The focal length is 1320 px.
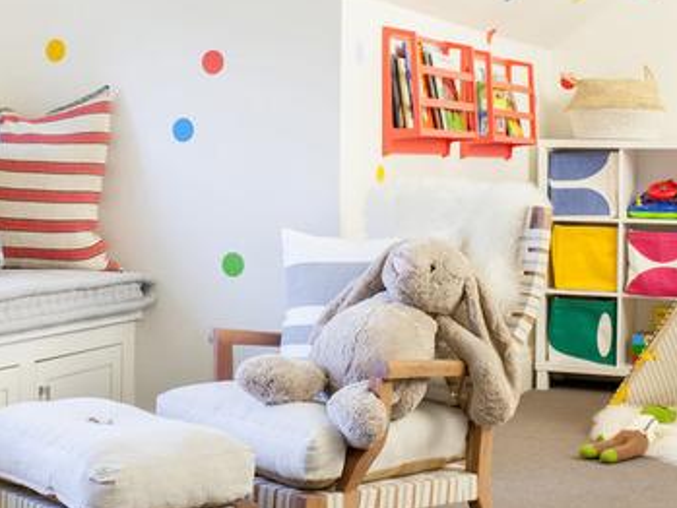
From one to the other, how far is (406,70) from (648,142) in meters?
1.52

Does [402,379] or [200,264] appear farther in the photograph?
[200,264]

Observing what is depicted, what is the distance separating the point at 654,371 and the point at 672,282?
74 cm

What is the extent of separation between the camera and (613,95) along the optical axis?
5.12 metres

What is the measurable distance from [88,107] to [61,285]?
0.67 meters

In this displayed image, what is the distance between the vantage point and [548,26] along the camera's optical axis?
5.26 metres

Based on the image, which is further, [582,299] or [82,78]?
[582,299]

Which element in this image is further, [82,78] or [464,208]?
[82,78]

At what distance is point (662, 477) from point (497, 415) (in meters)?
1.10

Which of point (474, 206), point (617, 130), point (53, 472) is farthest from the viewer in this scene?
point (617, 130)

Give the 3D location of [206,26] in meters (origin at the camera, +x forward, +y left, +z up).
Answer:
(3.76, 0.38, 0.66)

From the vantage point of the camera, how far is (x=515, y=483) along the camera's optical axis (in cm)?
374

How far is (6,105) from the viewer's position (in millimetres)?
4089

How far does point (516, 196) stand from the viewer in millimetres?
3289

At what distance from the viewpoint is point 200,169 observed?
3794 mm

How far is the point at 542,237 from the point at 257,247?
0.89m

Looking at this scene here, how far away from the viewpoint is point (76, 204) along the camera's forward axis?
3.77 m

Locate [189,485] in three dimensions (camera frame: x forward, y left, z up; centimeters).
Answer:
(256, 29, -45)

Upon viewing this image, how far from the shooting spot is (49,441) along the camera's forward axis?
261cm

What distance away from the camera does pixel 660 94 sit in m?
5.49

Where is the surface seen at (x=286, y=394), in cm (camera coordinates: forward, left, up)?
(288, 11, -30)

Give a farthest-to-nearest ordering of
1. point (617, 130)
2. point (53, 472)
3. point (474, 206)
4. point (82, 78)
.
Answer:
1. point (617, 130)
2. point (82, 78)
3. point (474, 206)
4. point (53, 472)

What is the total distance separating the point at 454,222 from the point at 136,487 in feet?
3.99
